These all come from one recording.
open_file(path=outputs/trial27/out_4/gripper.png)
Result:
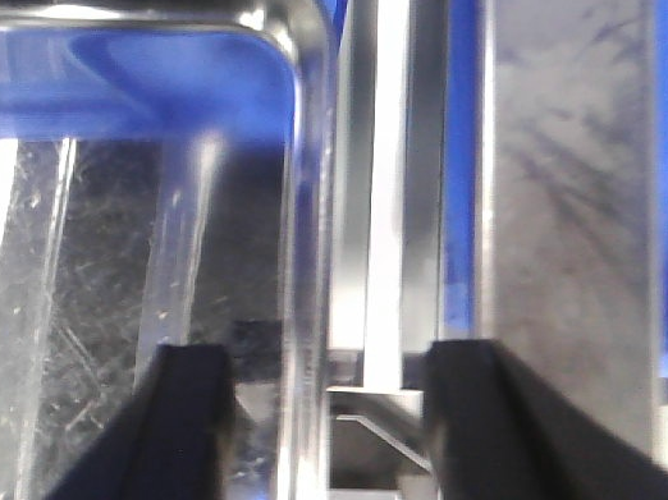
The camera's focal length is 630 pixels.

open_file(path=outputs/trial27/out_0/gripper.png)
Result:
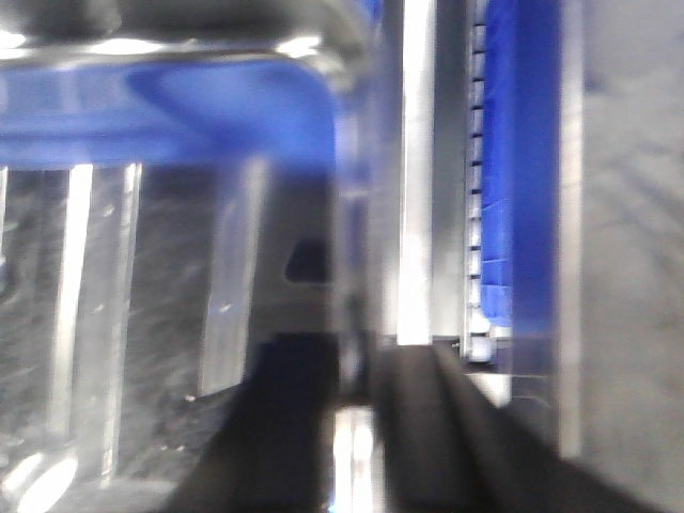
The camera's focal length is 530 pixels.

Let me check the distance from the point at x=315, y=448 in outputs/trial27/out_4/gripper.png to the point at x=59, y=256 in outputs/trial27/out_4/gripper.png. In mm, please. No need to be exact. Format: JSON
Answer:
{"value_mm": 87}
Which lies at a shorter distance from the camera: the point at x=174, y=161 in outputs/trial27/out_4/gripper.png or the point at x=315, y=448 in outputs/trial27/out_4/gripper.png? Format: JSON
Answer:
{"value": "point at x=315, y=448 in outputs/trial27/out_4/gripper.png"}
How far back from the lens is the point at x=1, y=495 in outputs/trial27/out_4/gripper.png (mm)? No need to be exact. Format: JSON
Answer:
{"value_mm": 169}
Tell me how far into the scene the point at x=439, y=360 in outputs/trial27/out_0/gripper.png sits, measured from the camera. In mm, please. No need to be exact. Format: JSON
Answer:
{"value_mm": 107}
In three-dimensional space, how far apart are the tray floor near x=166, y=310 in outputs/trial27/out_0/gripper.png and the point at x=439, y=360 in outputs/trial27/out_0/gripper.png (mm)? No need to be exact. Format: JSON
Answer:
{"value_mm": 186}
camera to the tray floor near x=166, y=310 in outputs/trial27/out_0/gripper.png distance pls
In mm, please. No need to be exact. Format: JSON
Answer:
{"value_mm": 260}
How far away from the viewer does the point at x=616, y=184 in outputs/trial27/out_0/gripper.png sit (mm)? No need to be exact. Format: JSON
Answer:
{"value_mm": 190}
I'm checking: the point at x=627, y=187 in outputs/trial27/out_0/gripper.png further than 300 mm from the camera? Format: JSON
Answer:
{"value": false}
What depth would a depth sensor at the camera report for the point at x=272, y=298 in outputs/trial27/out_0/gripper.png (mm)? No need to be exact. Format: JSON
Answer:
{"value_mm": 255}
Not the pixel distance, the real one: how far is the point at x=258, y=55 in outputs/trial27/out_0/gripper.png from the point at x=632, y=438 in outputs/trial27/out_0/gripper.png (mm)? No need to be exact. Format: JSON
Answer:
{"value_mm": 211}
